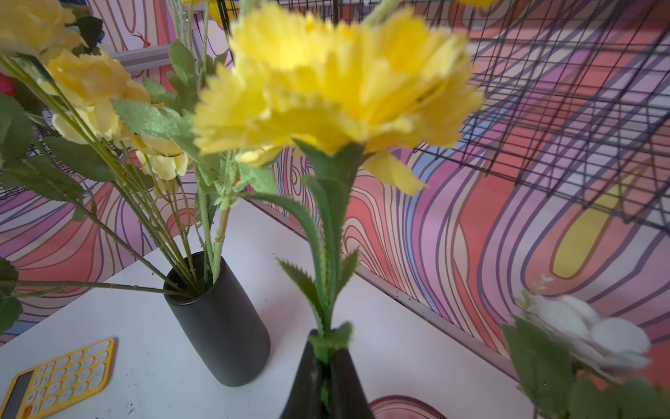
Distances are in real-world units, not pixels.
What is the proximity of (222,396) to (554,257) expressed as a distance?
19.82 inches

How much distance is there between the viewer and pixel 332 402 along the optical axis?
6.6 centimetres

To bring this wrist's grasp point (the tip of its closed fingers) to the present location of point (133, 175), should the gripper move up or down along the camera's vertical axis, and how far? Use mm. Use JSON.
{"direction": "up", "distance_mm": 83}

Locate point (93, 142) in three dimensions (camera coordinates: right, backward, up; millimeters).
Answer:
(-182, -185, 49)

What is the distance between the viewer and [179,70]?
23.1 cm

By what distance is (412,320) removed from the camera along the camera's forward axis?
440 millimetres

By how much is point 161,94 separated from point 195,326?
25.2 centimetres

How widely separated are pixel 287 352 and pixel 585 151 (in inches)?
18.40

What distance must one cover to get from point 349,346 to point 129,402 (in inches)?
14.16

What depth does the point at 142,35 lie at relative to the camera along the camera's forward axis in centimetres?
48.3

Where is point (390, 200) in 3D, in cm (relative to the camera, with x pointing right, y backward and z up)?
(12.0, -42.1, 1.4)

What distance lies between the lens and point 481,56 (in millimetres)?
248

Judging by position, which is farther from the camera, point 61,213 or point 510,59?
point 61,213

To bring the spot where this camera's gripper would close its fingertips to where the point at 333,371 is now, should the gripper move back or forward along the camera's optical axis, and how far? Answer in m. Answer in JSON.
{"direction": "back", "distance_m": 0.023}

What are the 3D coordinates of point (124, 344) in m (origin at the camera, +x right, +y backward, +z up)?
(-0.371, -0.436, -0.236)

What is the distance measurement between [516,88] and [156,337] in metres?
0.650

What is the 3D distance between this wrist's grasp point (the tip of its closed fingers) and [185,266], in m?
0.255

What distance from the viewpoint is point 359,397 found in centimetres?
6.2

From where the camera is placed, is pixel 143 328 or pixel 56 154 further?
pixel 143 328

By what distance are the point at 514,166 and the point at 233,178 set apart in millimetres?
310

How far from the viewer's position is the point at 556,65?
216 millimetres

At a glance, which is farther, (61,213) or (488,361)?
(61,213)

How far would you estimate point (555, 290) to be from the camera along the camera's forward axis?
12.09 inches

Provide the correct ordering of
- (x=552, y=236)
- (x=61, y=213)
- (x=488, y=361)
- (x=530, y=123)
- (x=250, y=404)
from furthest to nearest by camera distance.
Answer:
(x=61, y=213) > (x=488, y=361) > (x=250, y=404) > (x=552, y=236) > (x=530, y=123)

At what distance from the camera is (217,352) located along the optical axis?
1.078 ft

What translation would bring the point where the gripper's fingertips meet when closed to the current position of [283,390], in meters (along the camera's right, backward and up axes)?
(-0.064, -0.274, -0.216)

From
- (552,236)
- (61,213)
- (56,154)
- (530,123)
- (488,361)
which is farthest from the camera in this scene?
(61,213)
